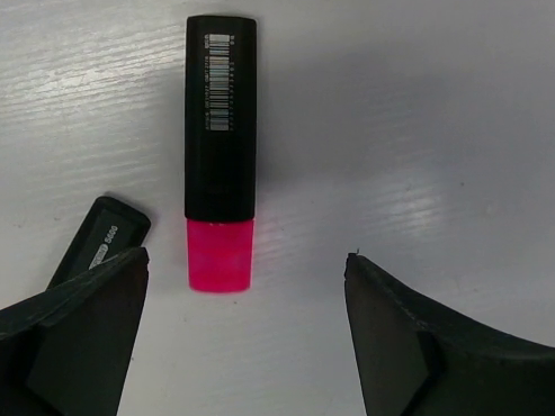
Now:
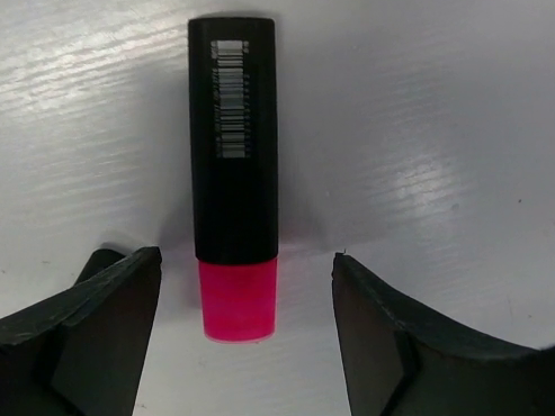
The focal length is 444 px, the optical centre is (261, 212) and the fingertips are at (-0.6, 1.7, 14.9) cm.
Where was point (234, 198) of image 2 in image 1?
[219, 164]
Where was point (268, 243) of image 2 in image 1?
[247, 204]
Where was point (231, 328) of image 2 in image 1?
[213, 281]
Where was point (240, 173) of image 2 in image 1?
[224, 143]
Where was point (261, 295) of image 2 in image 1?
[240, 250]
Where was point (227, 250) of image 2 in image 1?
[211, 208]
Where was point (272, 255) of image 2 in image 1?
[250, 215]
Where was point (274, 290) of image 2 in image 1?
[250, 246]
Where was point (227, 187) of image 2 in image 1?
[213, 154]
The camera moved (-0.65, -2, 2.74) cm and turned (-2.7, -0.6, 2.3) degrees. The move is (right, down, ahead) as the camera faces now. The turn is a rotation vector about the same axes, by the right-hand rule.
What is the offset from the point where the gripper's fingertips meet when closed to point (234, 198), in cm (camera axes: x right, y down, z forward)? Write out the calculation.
Match in image 1: (219, 164)
Lens distortion: small
Corrected for the turn = (219, 164) rotated by (2.7, 0.6, -2.3) degrees = (221, 144)
Shift in y = 144 - 198 = -54 px
Pixels from centre = 144 - 212 = -68 px
Depth = (focal length × move down - pixels from centre × move ahead) / shift = (444 × (-2) - (-68) × 2.74) / (-54) = (-888 - (-186.32)) / (-54) = -701.68 / (-54) = 13.0 cm
Right of the camera = (x - centre x) × depth / focal length = (234 - 261) × 13.0 / 444 = -0.8 cm
Down from the camera = (y - centre y) × depth / focal length = (198 - 212) × 13.0 / 444 = -0.4 cm
Offset = (right, down, depth) - fingertips = (-0.8, -0.4, 13.0) - (-0.6, 1.7, 14.9) = (-0.2, -2.1, -1.9) cm
Would the fingertips close on that exact spot? no
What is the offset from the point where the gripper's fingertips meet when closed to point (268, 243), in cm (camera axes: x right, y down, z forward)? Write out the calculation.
Match in image 1: (247, 204)
Lens distortion: small
Corrected for the turn = (247, 204) rotated by (2.7, 0.6, -2.3) degrees = (251, 184)
Shift in y = 184 - 243 = -59 px
Pixels from centre = 184 - 212 = -28 px
Depth = (focal length × move down - pixels from centre × move ahead) / shift = (444 × (-2) - (-28) × 2.74) / (-59) = (-888 - (-76.72)) / (-59) = -811.28 / (-59) = 13.8 cm
Right of the camera = (x - centre x) × depth / focal length = (268 - 261) × 13.8 / 444 = 0.2 cm
Down from the camera = (y - centre y) × depth / focal length = (243 - 212) × 13.8 / 444 = 1.0 cm
Offset = (right, down, depth) - fingertips = (0.2, 1.0, 13.8) - (-0.6, 1.7, 14.9) = (0.8, -0.7, -1.1) cm
Would the fingertips close on that exact spot? maybe
